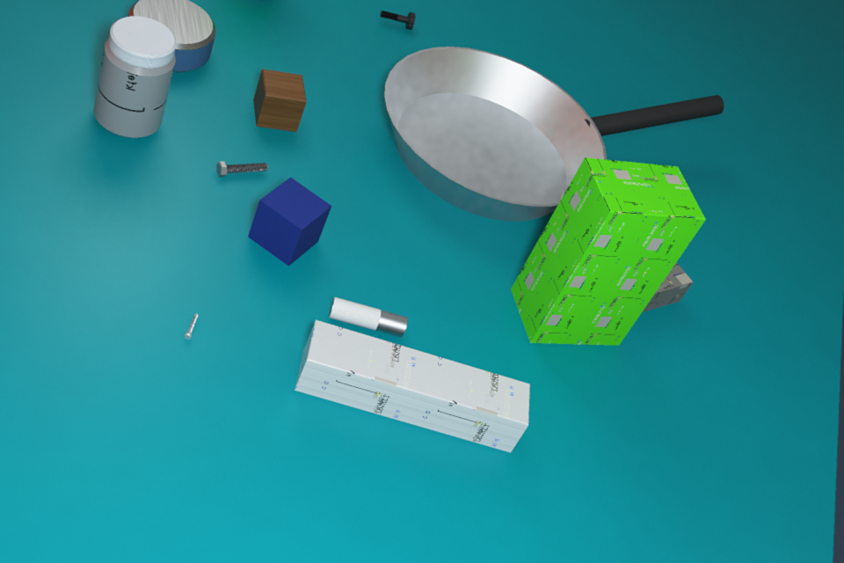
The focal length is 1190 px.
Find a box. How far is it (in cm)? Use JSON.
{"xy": [605, 252], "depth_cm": 98.7}
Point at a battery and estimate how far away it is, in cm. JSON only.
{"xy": [367, 317], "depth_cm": 99.8}
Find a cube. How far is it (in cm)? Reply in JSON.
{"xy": [289, 221], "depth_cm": 100.1}
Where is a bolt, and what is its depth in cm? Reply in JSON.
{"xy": [239, 168], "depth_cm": 108.1}
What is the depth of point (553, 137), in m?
1.277
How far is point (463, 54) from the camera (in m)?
1.271
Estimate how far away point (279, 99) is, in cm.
112.1
